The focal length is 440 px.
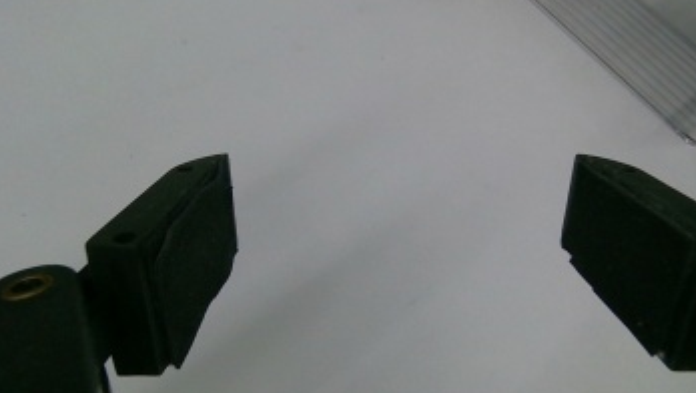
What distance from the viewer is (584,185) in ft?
0.296

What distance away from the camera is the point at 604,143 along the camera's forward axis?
265 millimetres

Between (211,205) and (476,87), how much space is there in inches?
8.83

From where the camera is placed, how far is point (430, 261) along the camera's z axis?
0.703ft

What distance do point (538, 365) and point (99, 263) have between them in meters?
0.194

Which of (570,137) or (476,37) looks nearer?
(570,137)

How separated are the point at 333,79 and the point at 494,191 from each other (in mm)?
113

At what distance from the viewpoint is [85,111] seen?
223 millimetres

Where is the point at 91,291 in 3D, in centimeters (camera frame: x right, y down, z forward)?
(-3.9, 1.5, 6.9)

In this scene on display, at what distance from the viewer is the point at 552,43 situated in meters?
0.299

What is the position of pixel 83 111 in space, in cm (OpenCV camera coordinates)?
(-13.2, -4.3, 22.2)

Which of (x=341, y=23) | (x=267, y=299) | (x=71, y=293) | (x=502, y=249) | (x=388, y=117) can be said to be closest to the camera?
(x=71, y=293)

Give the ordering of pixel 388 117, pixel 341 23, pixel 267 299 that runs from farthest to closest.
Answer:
pixel 341 23
pixel 388 117
pixel 267 299

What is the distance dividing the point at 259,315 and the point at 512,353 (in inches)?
4.58

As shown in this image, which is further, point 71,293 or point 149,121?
point 149,121

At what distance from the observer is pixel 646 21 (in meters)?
0.325

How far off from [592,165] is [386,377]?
13.4cm

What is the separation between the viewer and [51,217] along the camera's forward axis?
0.198m

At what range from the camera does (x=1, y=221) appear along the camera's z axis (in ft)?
0.637

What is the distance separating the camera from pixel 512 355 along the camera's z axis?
19.9cm

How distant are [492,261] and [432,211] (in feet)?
0.129

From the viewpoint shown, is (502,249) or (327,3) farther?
(327,3)

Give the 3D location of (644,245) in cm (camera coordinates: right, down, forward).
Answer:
(5.3, 0.9, 7.5)
